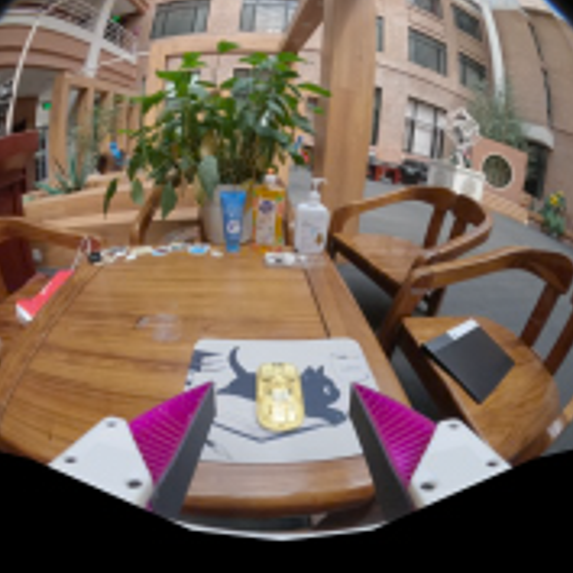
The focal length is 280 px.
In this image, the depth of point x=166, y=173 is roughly 106.4 cm.
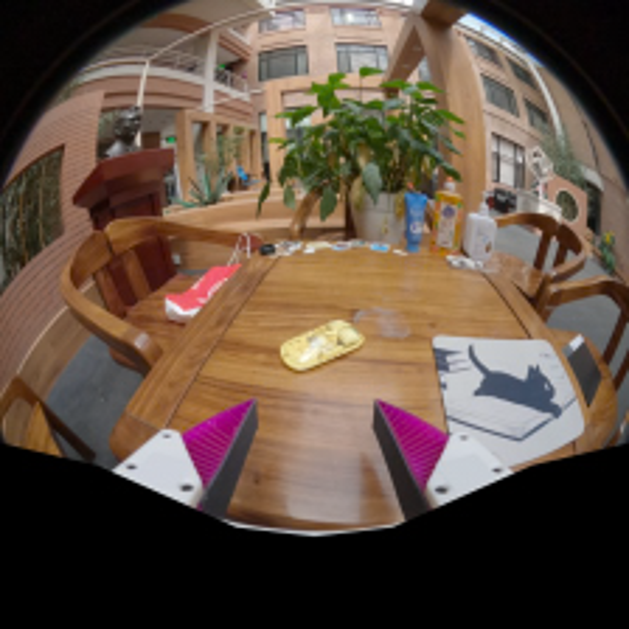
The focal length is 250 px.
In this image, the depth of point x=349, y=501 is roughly 16.0 cm.
